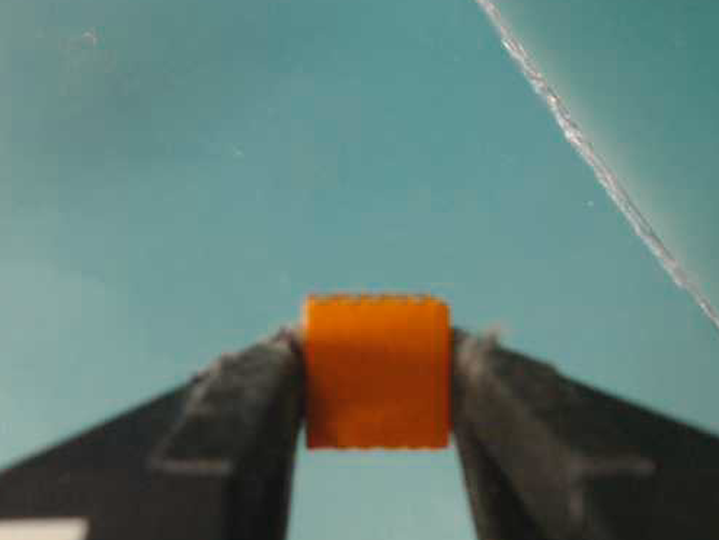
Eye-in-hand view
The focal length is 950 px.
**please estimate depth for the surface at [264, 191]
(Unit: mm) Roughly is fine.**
360

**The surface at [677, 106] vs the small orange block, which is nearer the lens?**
small orange block

